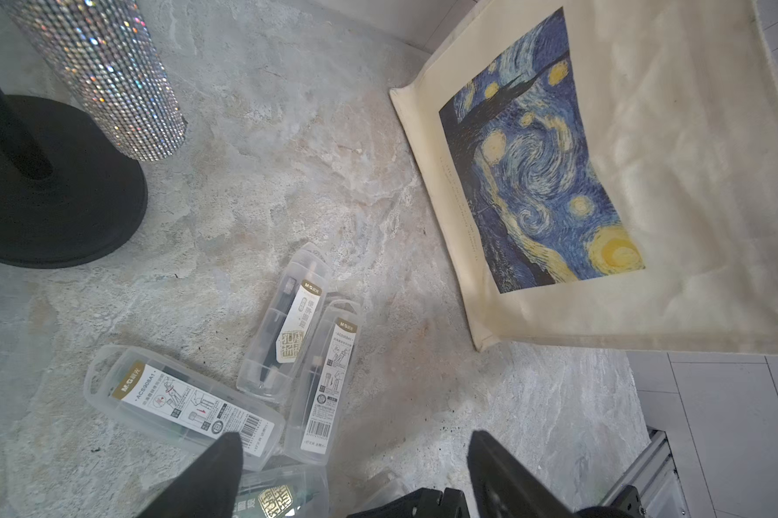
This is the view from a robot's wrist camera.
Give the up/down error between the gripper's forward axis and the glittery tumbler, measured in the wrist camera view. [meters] Move 0.101 m up.
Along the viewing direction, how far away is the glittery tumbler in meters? The camera is 0.115 m from the glittery tumbler.
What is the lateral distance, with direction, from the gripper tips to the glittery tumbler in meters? Looks like 0.101 m to the left.
